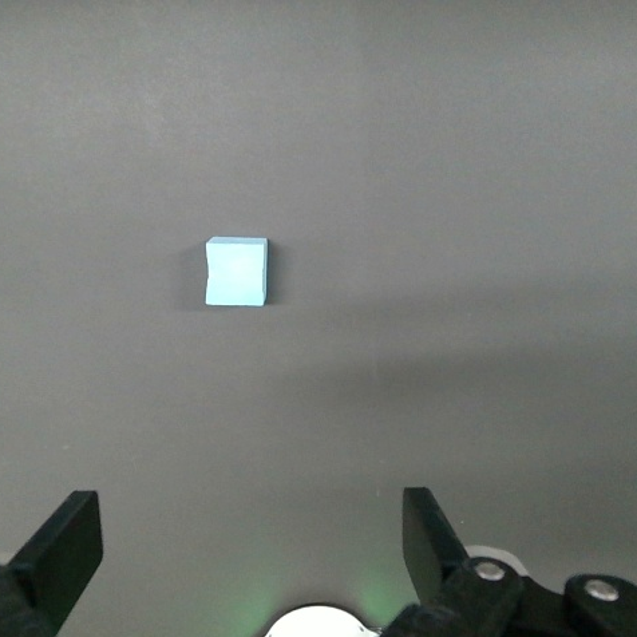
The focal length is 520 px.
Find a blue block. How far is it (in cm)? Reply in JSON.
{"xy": [236, 257], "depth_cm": 50.7}
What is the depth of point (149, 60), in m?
0.52
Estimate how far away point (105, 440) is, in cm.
63.2
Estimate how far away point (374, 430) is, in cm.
62.6
